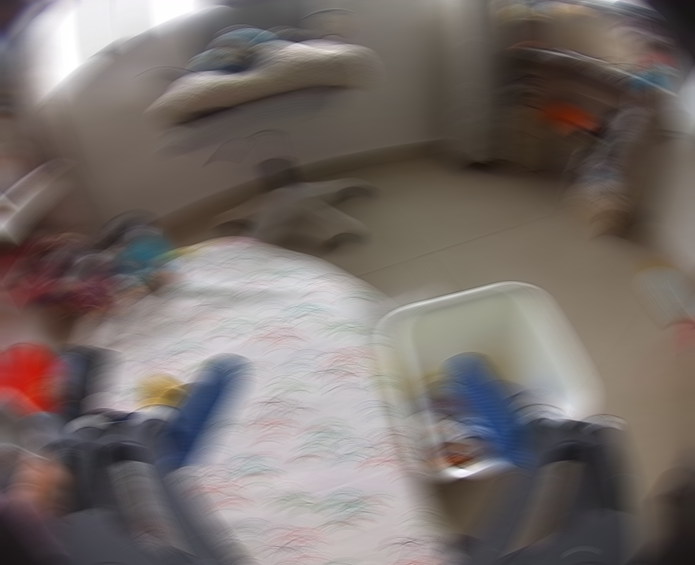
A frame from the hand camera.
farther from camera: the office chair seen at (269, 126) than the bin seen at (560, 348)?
Yes
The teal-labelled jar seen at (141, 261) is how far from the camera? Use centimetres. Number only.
38.6
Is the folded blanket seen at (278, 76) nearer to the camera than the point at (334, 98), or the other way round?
folded blanket seen at (278, 76)
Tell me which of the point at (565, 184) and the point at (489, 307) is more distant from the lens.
point at (565, 184)
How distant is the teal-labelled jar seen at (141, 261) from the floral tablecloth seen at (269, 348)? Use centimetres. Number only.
31.0
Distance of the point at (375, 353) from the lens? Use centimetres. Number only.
31.5
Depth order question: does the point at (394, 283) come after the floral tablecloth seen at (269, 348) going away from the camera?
Yes
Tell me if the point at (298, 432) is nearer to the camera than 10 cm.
No
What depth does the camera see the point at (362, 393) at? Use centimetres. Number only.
27.3
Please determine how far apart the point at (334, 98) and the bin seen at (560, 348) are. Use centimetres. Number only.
68.0
